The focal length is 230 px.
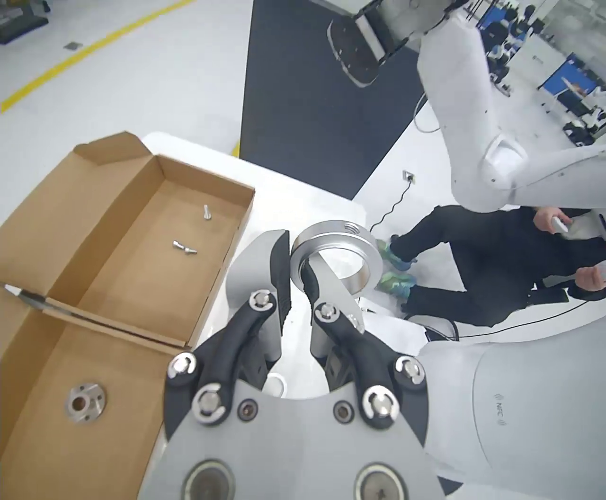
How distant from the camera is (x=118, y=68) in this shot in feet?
5.354

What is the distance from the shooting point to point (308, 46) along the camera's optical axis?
2.664 ft

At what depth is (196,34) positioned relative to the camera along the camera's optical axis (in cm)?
212.7

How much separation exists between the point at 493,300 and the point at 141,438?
3.981 ft

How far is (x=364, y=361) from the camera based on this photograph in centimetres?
7.2

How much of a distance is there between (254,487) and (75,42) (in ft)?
9.958

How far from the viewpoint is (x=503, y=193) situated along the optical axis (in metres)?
0.373

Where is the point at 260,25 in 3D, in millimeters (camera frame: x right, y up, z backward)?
(-132, 846, -790)

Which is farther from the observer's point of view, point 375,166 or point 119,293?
point 375,166

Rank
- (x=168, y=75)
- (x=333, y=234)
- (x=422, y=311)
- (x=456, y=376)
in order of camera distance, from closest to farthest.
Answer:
1. (x=333, y=234)
2. (x=456, y=376)
3. (x=422, y=311)
4. (x=168, y=75)

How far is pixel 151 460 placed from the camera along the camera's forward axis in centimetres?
28.0

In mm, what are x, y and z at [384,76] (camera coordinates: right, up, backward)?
(339, 674, -831)

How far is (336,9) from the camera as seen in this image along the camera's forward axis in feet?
2.361

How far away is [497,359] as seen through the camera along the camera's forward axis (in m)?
0.317

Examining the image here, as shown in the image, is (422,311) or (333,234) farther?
(422,311)

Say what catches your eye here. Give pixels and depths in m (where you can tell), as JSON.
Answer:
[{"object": "metal flange", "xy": [86, 403], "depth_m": 0.289}, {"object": "metal ring collar", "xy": [336, 258]}]

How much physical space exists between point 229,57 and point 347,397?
288.8cm

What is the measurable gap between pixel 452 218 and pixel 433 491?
1219 mm
